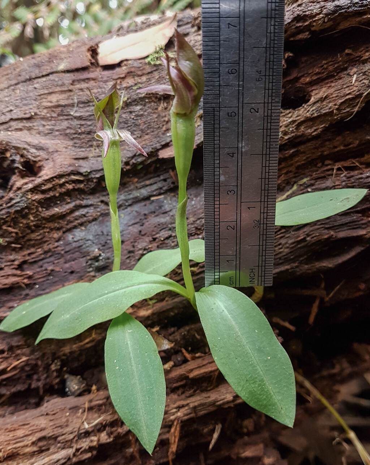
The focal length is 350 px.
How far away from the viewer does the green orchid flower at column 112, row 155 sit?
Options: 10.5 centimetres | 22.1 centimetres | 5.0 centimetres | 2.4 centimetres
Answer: 10.5 centimetres
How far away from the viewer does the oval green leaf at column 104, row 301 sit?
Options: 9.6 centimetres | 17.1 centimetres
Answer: 9.6 centimetres
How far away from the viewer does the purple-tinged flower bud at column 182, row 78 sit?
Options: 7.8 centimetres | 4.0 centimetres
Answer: 7.8 centimetres
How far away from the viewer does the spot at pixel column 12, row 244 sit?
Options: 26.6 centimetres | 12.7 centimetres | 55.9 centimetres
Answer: 12.7 centimetres
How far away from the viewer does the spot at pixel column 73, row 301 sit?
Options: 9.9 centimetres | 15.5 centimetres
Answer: 9.9 centimetres
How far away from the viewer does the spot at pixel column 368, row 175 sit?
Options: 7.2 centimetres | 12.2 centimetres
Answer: 12.2 centimetres
